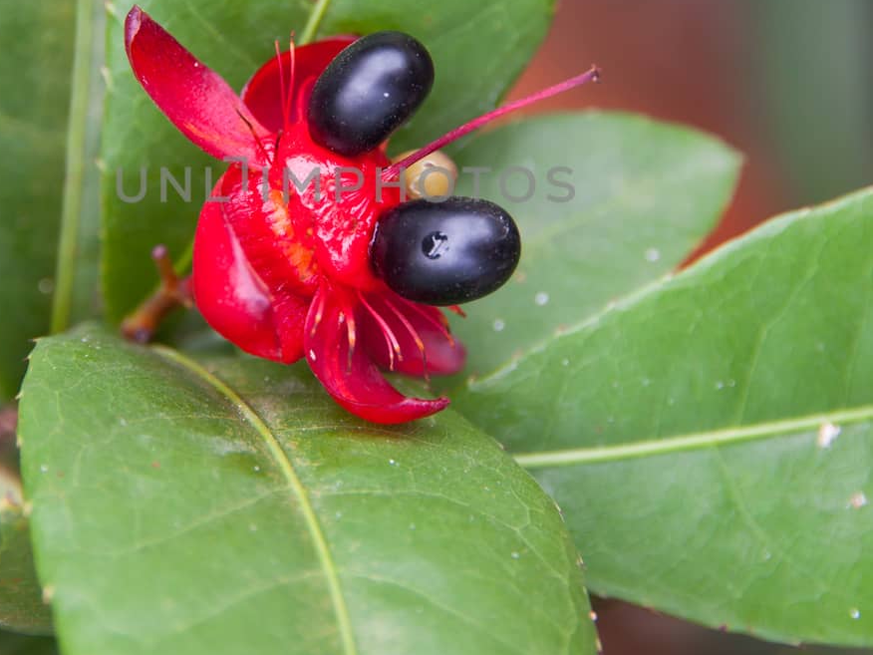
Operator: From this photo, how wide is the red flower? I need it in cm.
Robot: 2.3 cm
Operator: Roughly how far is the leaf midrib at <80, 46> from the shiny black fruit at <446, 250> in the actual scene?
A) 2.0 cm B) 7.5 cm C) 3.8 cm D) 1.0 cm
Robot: C
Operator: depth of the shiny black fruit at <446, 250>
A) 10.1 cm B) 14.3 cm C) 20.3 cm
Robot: A
